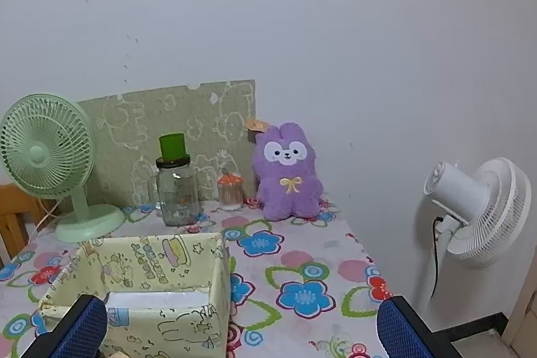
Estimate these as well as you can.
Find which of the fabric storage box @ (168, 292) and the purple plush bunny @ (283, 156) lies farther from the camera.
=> The purple plush bunny
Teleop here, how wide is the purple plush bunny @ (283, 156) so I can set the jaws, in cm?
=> 12.1 cm
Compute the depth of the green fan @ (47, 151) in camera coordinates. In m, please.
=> 0.524 m
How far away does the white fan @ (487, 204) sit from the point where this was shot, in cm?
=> 60.3 cm
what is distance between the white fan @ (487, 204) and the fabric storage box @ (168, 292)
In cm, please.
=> 70.3 cm
